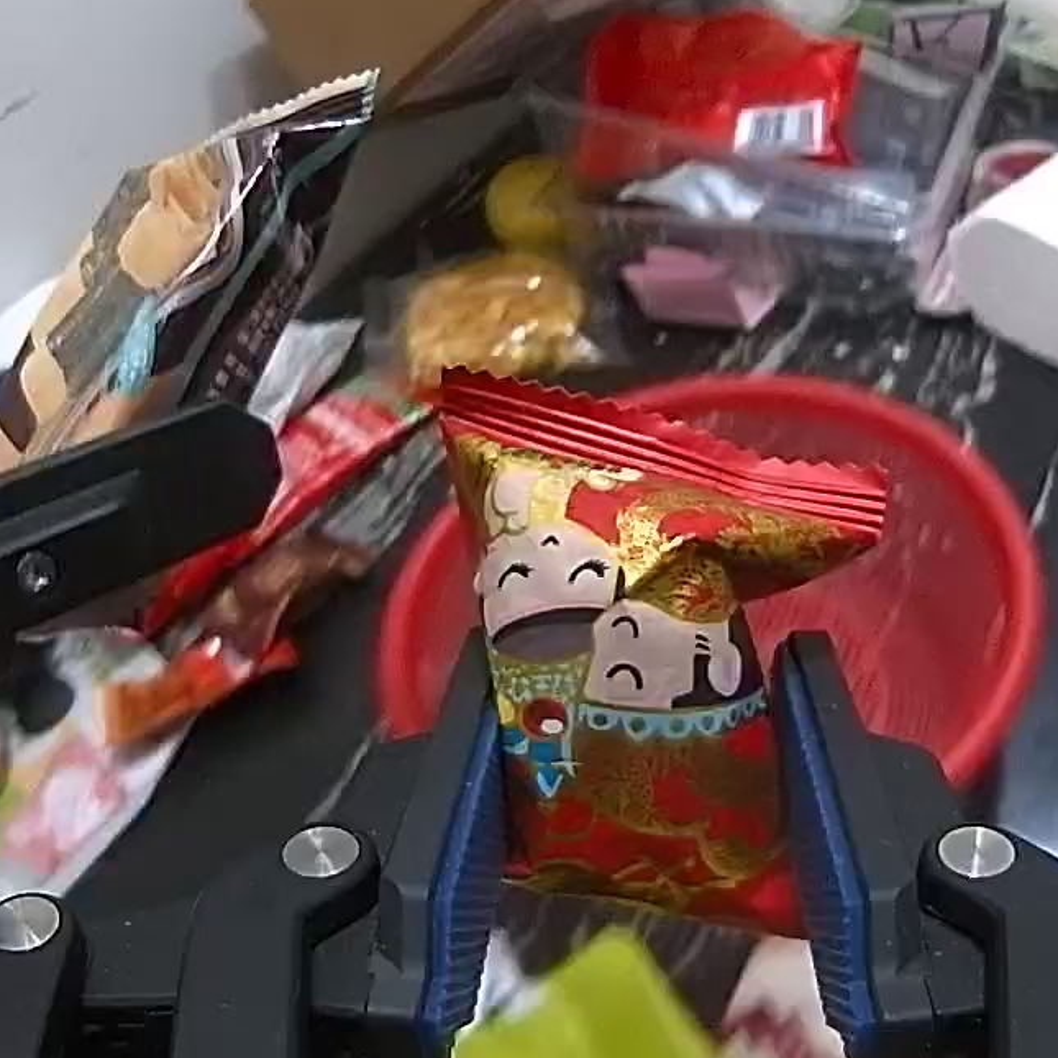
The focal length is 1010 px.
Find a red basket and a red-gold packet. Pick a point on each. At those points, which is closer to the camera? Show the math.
Red basket: at (937, 617), depth ≈ 27.8 cm
Red-gold packet: at (629, 535), depth ≈ 10.0 cm
Compare the depths: 10.0 < 27.8
Closer: red-gold packet
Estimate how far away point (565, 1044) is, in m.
0.189
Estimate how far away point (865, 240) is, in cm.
43.0
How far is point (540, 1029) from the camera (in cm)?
19.3
